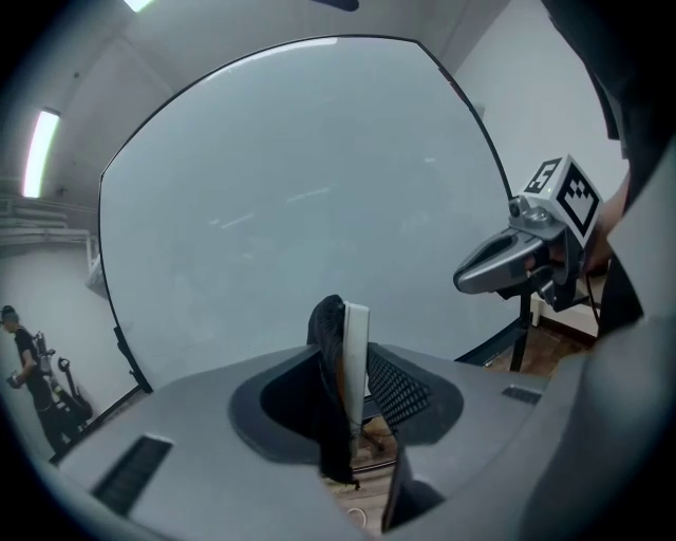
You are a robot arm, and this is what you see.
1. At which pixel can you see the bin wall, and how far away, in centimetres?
No bin wall in view, so I can't say.
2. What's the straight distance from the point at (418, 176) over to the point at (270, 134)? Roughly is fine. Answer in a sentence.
The actual distance between the point at (418, 176) and the point at (270, 134) is close to 27 cm.
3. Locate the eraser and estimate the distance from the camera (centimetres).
(345, 355), 11 cm
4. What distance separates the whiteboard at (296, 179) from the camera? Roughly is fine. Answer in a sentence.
The distance from the camera to the whiteboard at (296, 179) is 23 cm.
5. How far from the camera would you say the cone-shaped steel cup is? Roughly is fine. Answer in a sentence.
I can't find the cone-shaped steel cup in this picture.
